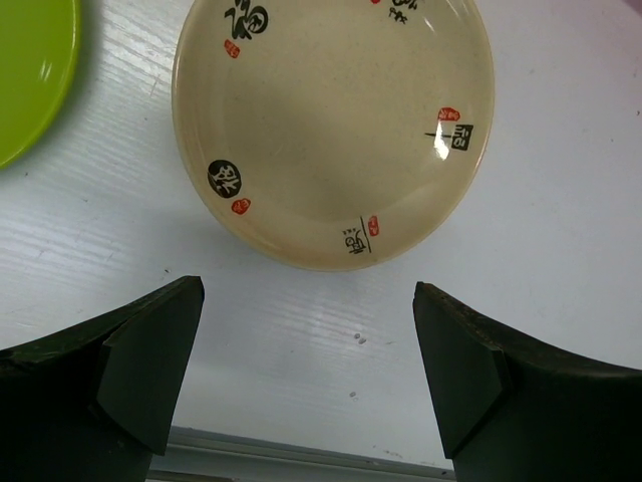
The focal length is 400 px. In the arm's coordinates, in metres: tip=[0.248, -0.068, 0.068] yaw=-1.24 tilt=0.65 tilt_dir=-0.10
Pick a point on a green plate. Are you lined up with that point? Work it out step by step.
Green plate: at (38, 29)
Going straight down, the gripper lands at: (281, 253)
Gap right in the picture ≈ -0.087 m
Gap up in the picture ≈ 0.092 m
Picture right, in the arm's axes = (cos(yaw), sin(yaw)) = (cos(-1.24), sin(-1.24)) = (0.325, -0.946)
Picture up, in the arm's axes = (-sin(yaw), cos(yaw)) = (0.946, 0.325)
Move = gap right * picture right + gap up * picture up = -0.087 * (0.325, -0.946) + 0.092 * (0.946, 0.325) = (0.059, 0.112) m
New position = tip + move = (0.248, -0.068) + (0.059, 0.112) = (0.307, 0.044) m
Length of the move = sqrt(0.059^2 + 0.112^2) = 0.127 m
Lined up (within 0.02 m)? 0.127 >= 0.02, so no
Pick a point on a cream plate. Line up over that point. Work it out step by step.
Cream plate: at (333, 119)
Going straight down, the gripper lands at: (281, 253)
Gap right in the picture ≈ 0.028 m
Gap up in the picture ≈ 0.061 m
Picture right, in the arm's axes = (cos(yaw), sin(yaw)) = (cos(-1.24), sin(-1.24)) = (0.325, -0.946)
Picture up, in the arm's axes = (-sin(yaw), cos(yaw)) = (0.946, 0.325)
Move = gap right * picture right + gap up * picture up = 0.028 * (0.325, -0.946) + 0.061 * (0.946, 0.325) = (0.067, -0.007) m
New position = tip + move = (0.248, -0.068) + (0.067, -0.007) = (0.315, -0.075) m
Length of the move = sqrt(0.067^2 + (-0.007)^2) = 0.067 m
Already lined up (within 0.02 m)? 0.067 >= 0.02, so no
